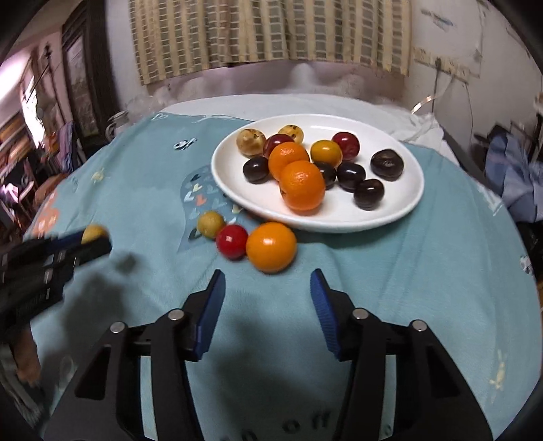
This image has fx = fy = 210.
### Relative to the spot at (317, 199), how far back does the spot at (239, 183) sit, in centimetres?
by 5.5 centimetres

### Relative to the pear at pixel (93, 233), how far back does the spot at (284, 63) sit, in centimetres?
by 66.9 centimetres

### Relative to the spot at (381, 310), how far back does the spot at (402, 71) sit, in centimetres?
by 42.0 centimetres

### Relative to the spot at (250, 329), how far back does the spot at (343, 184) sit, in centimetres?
by 7.8 centimetres

